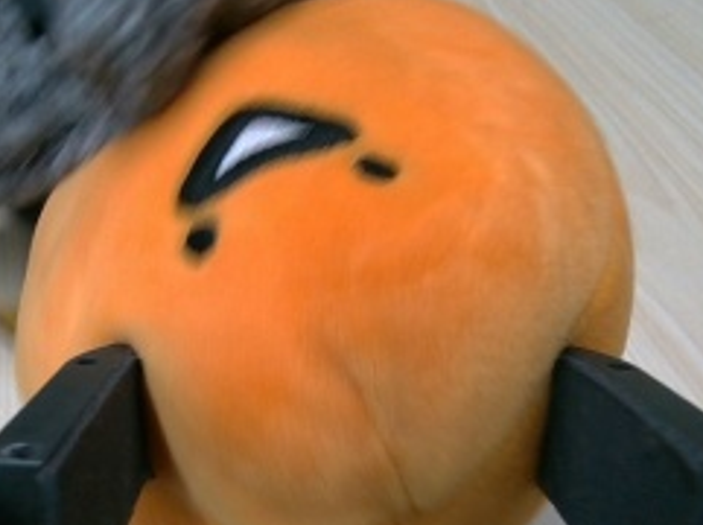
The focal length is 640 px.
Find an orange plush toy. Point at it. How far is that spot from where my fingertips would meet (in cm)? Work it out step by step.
Where the fingertips would meet: at (329, 372), depth ≈ 11.2 cm
Orange plush toy: at (342, 240), depth ≈ 8.4 cm
Forward = object depth - fingertip depth = 8.4 - 11.2 = -2.8 cm
Right of the fingertips ≈ -0.1 cm
Down from the fingertips ≈ -1.9 cm
Distance = sqrt(forward^2 + right^2 + down^2) = sqrt((-2.8)^2 + (-0.1)^2 + (-1.9)^2) = 3.4 cm
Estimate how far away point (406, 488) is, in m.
0.084
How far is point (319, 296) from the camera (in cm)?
8.2
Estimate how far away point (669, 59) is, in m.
0.269
